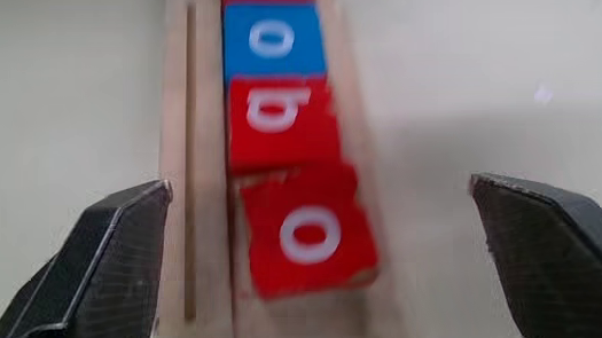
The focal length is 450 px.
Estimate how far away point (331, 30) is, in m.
0.158
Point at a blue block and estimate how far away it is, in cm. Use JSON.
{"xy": [271, 39], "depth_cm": 14.5}
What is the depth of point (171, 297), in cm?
10.7
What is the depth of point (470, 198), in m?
0.128
